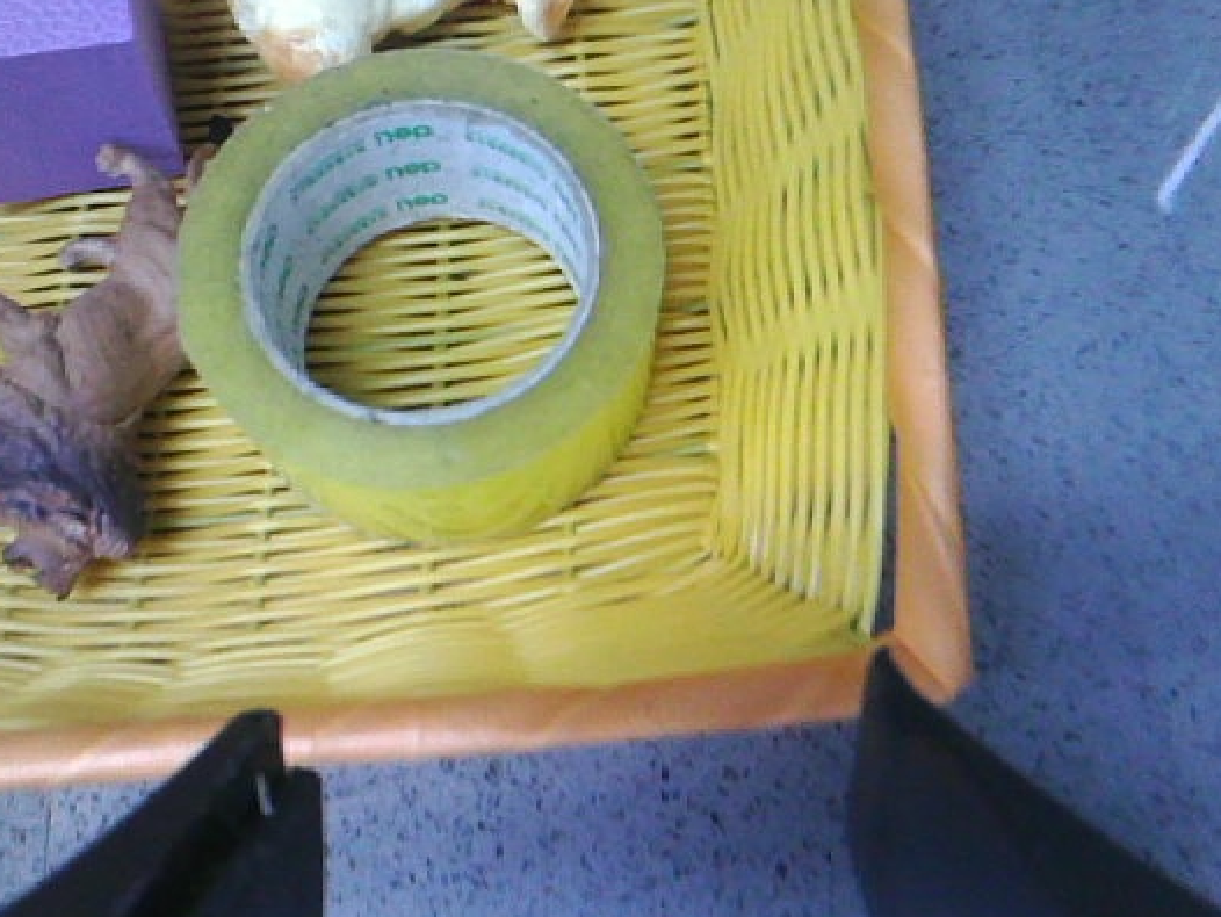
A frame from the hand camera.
Q: Using pixel coordinates with the origin at the top-left corner, does the tape have a larger x value than the purple block at (17, 47)?
A: Yes
Q: Should a gripper that must stay clear of the tape avoid moving left from the purple block at (17, 47), as seen by the camera?
A: No
